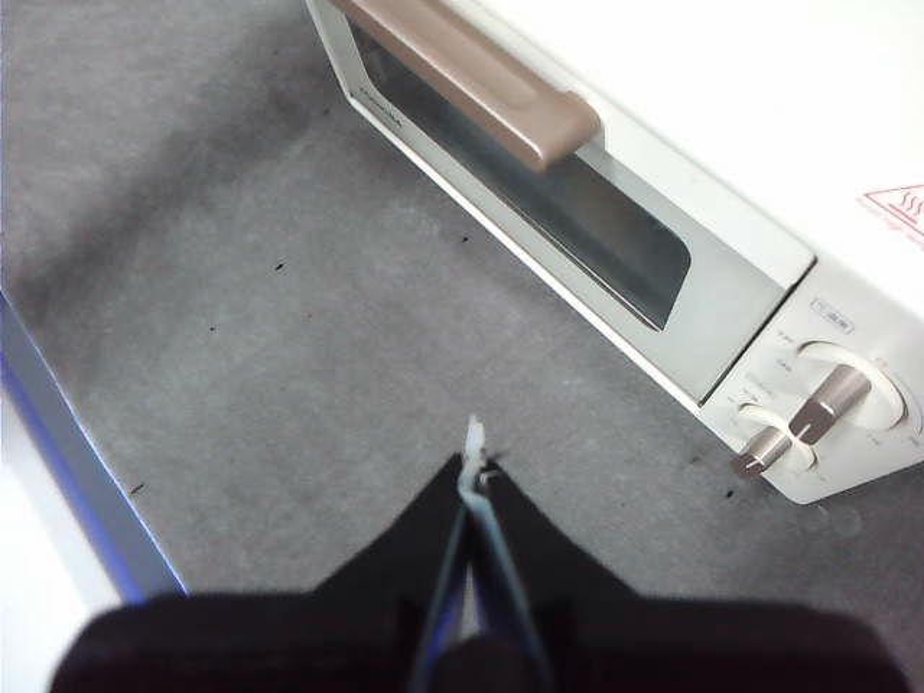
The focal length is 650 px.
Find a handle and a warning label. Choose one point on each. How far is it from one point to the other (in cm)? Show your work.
Handle: pixel (540, 123), depth ≈ 21.0 cm
Warning label: pixel (903, 202), depth ≈ 17.5 cm
Gap across the image ≈ 9.9 cm
Depth gap = 21.0 - 17.5 = 3.5 cm
Straight-line distance = √(gap across the image² + depth gap²) = √(9.9² + 3.5²) = 10.5 cm
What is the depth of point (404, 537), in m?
0.093
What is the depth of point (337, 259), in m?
0.417
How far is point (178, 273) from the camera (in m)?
0.425
